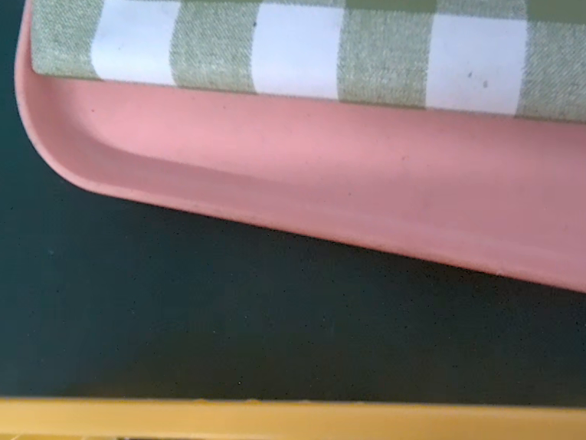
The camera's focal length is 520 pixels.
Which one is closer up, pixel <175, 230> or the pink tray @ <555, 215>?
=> The pink tray @ <555, 215>
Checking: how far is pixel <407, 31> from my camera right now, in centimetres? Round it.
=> 14 centimetres
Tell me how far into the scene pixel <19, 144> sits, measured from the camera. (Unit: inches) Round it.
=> 8 inches
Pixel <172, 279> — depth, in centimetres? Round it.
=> 17 centimetres
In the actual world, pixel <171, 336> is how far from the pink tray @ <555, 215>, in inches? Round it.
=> 5 inches
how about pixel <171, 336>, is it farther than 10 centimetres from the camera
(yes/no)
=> Yes
